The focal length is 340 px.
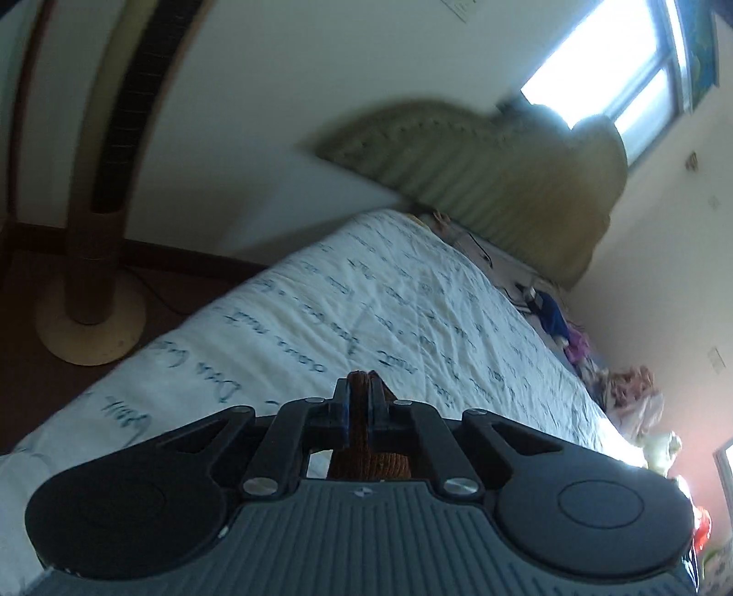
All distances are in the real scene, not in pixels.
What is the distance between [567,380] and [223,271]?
37.58 inches

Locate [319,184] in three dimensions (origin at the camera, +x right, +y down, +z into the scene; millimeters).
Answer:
(-108, -315, 838)

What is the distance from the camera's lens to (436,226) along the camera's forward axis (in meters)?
0.959

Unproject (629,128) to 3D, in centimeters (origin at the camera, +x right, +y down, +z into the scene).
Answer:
(128.7, -85.5, 108.2)

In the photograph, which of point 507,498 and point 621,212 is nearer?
point 507,498

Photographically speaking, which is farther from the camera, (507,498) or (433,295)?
(433,295)

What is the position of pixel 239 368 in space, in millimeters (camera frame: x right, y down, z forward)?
(-88, 45, 235)

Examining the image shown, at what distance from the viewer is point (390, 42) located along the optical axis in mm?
582

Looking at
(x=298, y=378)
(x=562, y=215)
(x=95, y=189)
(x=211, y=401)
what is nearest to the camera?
(x=211, y=401)

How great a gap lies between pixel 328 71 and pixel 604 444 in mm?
1080

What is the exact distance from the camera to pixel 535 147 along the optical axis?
36.01 inches

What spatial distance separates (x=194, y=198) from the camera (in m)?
0.731

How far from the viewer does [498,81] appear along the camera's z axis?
733 mm

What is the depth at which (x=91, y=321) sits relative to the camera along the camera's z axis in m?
0.589

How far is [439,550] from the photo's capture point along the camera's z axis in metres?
0.043

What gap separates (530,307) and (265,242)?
0.891 m

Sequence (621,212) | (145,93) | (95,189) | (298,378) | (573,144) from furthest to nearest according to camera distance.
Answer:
(621,212) > (573,144) > (95,189) > (145,93) > (298,378)

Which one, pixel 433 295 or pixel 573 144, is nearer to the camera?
pixel 433 295

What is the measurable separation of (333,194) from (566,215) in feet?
3.617

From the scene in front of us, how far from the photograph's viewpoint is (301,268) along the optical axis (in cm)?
37.7

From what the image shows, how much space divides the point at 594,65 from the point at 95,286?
5.287ft

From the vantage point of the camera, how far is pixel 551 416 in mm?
544

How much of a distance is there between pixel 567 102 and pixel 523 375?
39.42 inches
